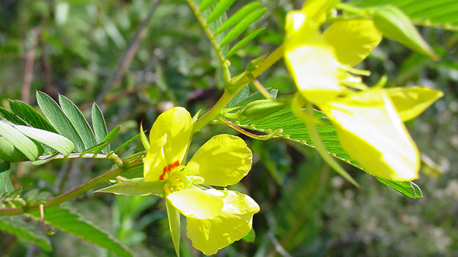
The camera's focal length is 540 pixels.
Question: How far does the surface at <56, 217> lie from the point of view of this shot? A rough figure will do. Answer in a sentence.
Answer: Seen from the camera, the surface at <56, 217> lies at a depth of 14 cm.

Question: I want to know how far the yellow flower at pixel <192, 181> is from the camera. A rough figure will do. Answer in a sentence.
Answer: By my estimate, the yellow flower at pixel <192, 181> is 11 cm from the camera.

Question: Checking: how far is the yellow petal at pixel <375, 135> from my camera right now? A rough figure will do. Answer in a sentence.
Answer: The yellow petal at pixel <375, 135> sits 8 cm from the camera.

